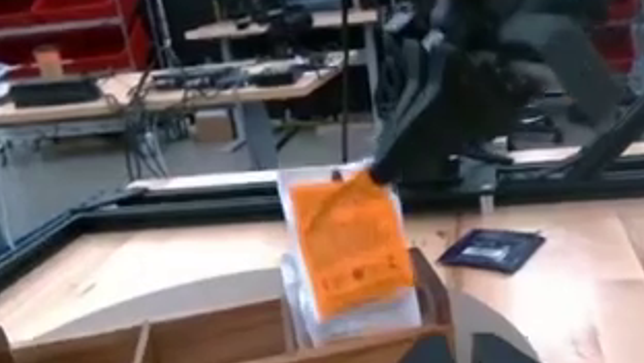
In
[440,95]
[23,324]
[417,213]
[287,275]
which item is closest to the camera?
[440,95]

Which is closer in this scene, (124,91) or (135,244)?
(135,244)

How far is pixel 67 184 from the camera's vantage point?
3684 mm

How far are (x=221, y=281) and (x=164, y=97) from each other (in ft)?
4.965

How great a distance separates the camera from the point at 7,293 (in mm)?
588

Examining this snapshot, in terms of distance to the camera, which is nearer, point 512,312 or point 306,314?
point 306,314

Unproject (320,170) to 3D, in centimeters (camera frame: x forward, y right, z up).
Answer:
(36.6, 0.1, 0.5)

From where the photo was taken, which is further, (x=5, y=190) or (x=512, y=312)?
(x=5, y=190)

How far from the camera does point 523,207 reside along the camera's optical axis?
601 millimetres

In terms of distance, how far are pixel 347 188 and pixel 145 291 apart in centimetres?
26.6

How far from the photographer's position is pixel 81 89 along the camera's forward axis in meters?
2.183

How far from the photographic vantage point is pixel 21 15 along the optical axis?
15.584 feet

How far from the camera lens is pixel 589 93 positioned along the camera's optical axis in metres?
0.276

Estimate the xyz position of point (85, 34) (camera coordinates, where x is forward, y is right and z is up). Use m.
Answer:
(4.627, -1.499, 0.933)

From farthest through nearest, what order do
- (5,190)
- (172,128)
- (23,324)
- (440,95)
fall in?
(172,128) > (5,190) > (23,324) > (440,95)

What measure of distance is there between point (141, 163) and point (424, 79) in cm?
326.4

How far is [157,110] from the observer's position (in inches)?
76.99

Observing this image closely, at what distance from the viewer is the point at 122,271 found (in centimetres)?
59.6

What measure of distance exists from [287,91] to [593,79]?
65.31 inches

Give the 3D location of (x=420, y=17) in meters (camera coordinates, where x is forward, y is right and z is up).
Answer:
(0.384, 0.056, 0.092)

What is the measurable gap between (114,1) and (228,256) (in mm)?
4266

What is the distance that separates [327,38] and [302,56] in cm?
58.2

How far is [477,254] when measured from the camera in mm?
511
